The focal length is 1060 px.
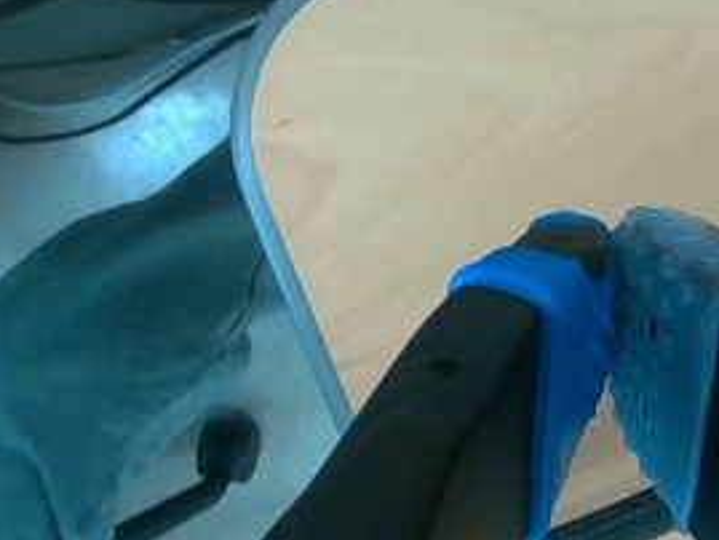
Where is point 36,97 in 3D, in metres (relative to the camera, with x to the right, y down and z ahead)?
(-0.326, -0.178, 1.126)

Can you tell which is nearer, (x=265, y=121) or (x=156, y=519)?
(x=265, y=121)

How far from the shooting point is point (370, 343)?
325mm

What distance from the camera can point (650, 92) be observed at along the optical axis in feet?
0.95

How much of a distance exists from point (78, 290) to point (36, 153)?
50.9 cm

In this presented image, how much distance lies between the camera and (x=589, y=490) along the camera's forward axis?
317 millimetres

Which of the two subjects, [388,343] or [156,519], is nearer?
[388,343]

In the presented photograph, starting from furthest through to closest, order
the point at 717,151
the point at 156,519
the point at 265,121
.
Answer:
the point at 156,519, the point at 265,121, the point at 717,151

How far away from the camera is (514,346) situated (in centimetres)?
9.4

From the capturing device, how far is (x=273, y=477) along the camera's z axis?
1.16 meters

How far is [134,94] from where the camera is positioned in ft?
3.64

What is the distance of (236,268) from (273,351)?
35.3 cm

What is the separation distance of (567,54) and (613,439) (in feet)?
0.39

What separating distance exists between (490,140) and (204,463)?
0.84 meters

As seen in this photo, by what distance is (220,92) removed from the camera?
1093 millimetres

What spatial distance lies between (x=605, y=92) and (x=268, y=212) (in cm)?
10.6

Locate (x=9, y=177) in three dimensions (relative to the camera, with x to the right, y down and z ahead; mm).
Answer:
(-360, -98, 1156)

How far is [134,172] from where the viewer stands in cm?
113.1

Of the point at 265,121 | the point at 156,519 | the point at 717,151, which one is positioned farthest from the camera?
the point at 156,519

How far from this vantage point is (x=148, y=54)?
1.09 m

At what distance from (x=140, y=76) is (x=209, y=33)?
3.56 inches

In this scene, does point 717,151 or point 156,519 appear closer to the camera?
point 717,151

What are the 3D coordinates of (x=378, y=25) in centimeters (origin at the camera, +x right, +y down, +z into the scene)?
(0.6, -7.0, 30.0)
